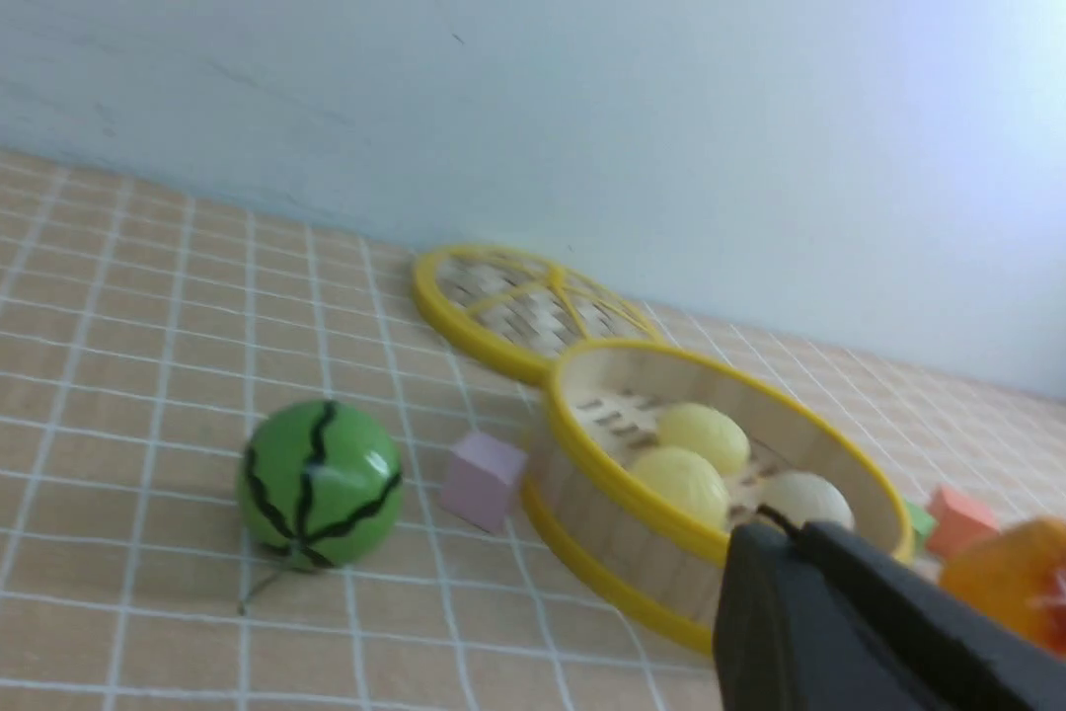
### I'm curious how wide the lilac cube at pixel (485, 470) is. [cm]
3.9 cm

